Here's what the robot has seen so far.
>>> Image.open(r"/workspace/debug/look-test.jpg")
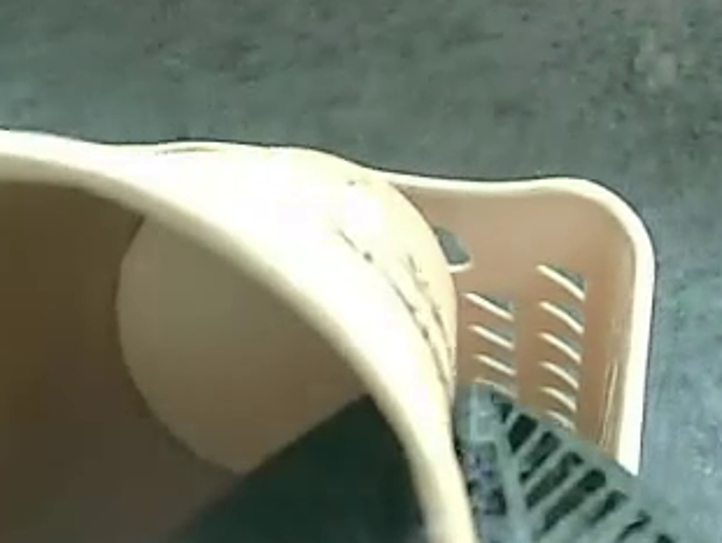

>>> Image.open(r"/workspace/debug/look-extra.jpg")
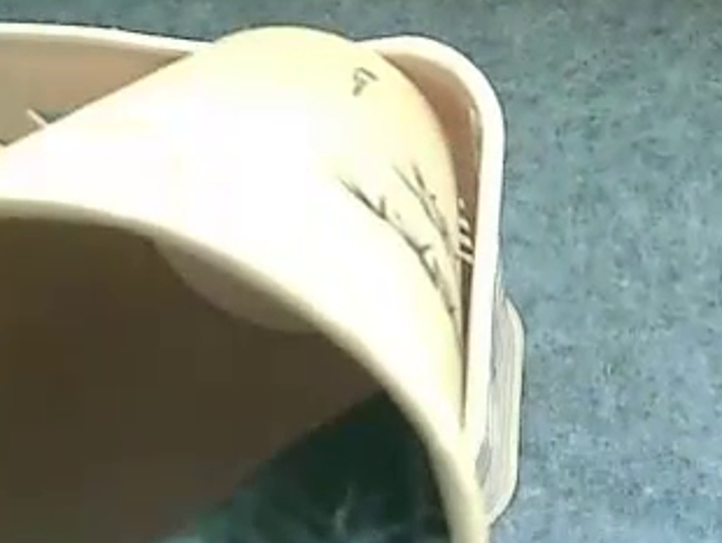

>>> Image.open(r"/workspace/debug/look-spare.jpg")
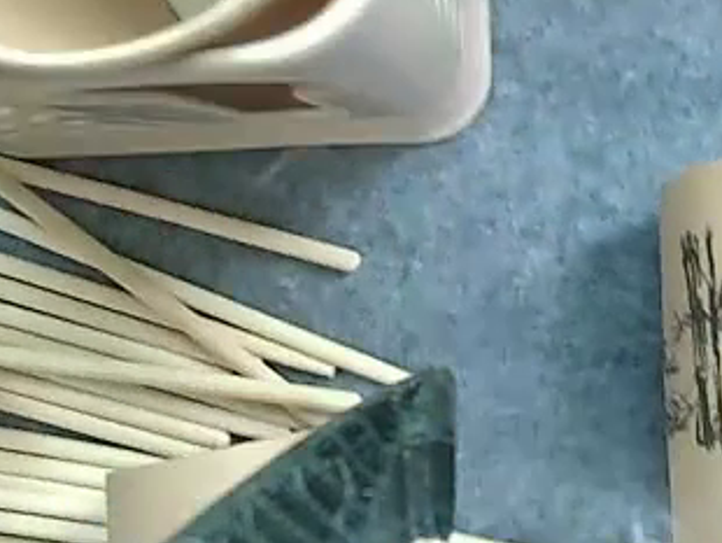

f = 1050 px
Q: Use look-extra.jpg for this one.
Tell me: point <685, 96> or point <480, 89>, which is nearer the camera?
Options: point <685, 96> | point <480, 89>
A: point <480, 89>
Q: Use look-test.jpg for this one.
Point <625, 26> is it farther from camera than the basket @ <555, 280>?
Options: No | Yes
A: Yes
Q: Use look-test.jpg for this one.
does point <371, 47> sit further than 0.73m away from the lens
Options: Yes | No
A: No
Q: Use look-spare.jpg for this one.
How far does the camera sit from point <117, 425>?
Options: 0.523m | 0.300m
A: 0.300m
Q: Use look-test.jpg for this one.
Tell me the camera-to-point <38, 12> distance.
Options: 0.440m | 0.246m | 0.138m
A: 0.440m
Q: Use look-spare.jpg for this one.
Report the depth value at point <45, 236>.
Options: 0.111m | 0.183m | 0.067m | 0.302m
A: 0.302m
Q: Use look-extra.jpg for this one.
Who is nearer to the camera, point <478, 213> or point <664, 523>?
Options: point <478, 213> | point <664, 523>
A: point <478, 213>
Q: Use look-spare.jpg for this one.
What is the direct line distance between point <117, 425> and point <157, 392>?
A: 0.014m
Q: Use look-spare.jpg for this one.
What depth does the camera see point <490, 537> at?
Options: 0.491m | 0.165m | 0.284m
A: 0.284m
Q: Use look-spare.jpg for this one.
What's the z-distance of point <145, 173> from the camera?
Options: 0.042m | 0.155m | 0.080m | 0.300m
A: 0.300m
